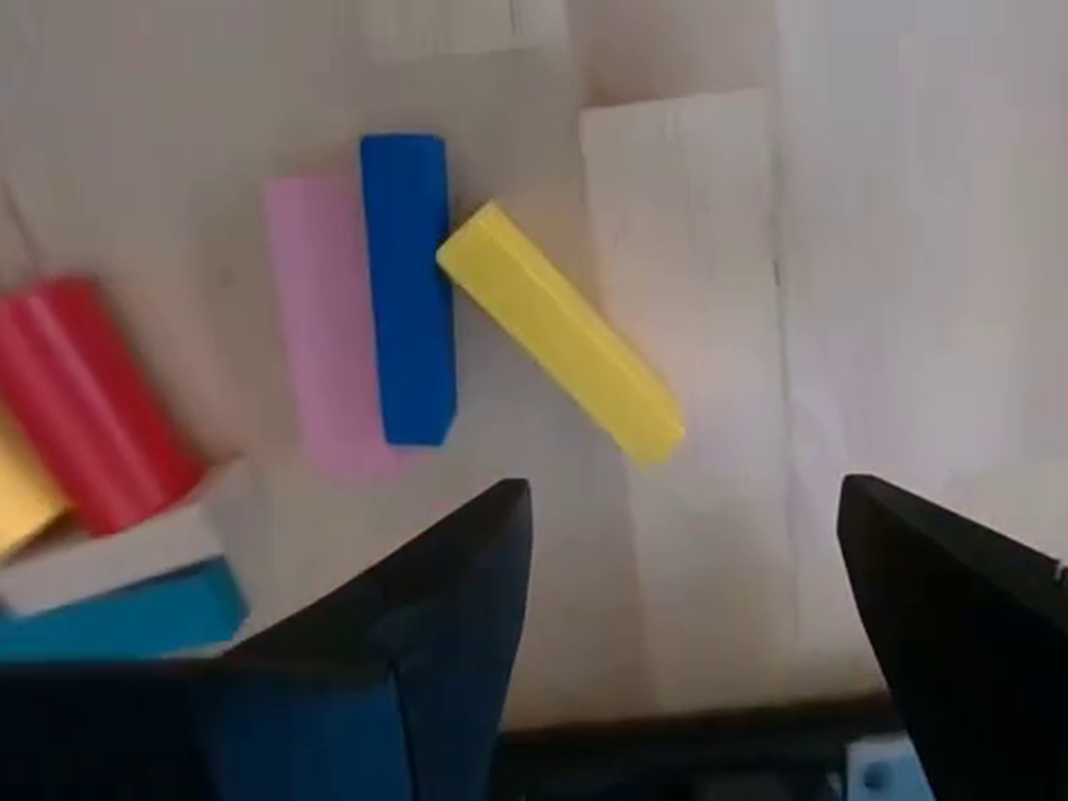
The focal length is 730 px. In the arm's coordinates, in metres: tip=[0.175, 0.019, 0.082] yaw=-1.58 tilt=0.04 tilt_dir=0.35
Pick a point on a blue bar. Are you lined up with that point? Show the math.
Blue bar: at (408, 283)
Spot straight below the gripper: (660, 388)
Gap right in the picture: about -0.058 m
Gap up in the picture: about 0.024 m
Picture right, in the arm's axes = (cos(yaw), sin(yaw)) = (cos(-1.58), sin(-1.58)) = (-0.009, -1.000)
Picture up, in the arm's axes = (-sin(yaw), cos(yaw)) = (1.000, -0.009)
Move = gap right * picture right + gap up * picture up = -0.058 * (-0.009, -1.000) + 0.024 * (1.000, -0.009) = (0.025, 0.058) m
Goal = tip + move = (0.175, 0.019) + (0.025, 0.058) = (0.200, 0.077) m
Length of the move = sqrt(0.025^2 + 0.058^2) = 0.063 m
Lined up (within 0.02 m)? 0.063 >= 0.02, so no
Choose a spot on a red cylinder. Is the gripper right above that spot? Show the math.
Red cylinder: at (74, 401)
Spot straight below the gripper: (660, 388)
Gap right in the picture: about -0.139 m
Gap up in the picture: about -0.002 m
Picture right, in the arm's axes = (cos(yaw), sin(yaw)) = (cos(-1.58), sin(-1.58)) = (-0.009, -1.000)
Picture up, in the arm's axes = (-sin(yaw), cos(yaw)) = (1.000, -0.009)
Move = gap right * picture right + gap up * picture up = -0.139 * (-0.009, -1.000) + (-0.002) * (1.000, -0.009) = (-0.001, 0.139) m
Goal = tip + move = (0.175, 0.019) + (-0.001, 0.139) = (0.174, 0.158) m
Length of the move = sqrt((-0.001)^2 + 0.139^2) = 0.139 m
Lined up (within 0.02 m)? 0.139 >= 0.02, so no
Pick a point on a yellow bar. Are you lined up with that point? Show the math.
Yellow bar: at (559, 330)
Spot straight below the gripper: (660, 388)
Gap right in the picture: about -0.023 m
Gap up in the picture: about 0.015 m
Picture right, in the arm's axes = (cos(yaw), sin(yaw)) = (cos(-1.58), sin(-1.58)) = (-0.009, -1.000)
Picture up, in the arm's axes = (-sin(yaw), cos(yaw)) = (1.000, -0.009)
Move = gap right * picture right + gap up * picture up = -0.023 * (-0.009, -1.000) + 0.015 * (1.000, -0.009) = (0.015, 0.023) m
Goal = tip + move = (0.175, 0.019) + (0.015, 0.023) = (0.190, 0.042) m
Length of the move = sqrt(0.015^2 + 0.023^2) = 0.027 m
Lined up (within 0.02 m)? 0.027 >= 0.02, so no
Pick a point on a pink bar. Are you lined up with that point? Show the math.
Pink bar: at (314, 328)
Spot straight below the gripper: (660, 388)
Gap right in the picture: about -0.087 m
Gap up in the picture: about 0.011 m
Picture right, in the arm's axes = (cos(yaw), sin(yaw)) = (cos(-1.58), sin(-1.58)) = (-0.009, -1.000)
Picture up, in the arm's axes = (-sin(yaw), cos(yaw)) = (1.000, -0.009)
Move = gap right * picture right + gap up * picture up = -0.087 * (-0.009, -1.000) + 0.011 * (1.000, -0.009) = (0.012, 0.087) m
Goal = tip + move = (0.175, 0.019) + (0.012, 0.087) = (0.187, 0.106) m
Length of the move = sqrt(0.012^2 + 0.087^2) = 0.088 m
Lined up (within 0.02 m)? 0.088 >= 0.02, so no
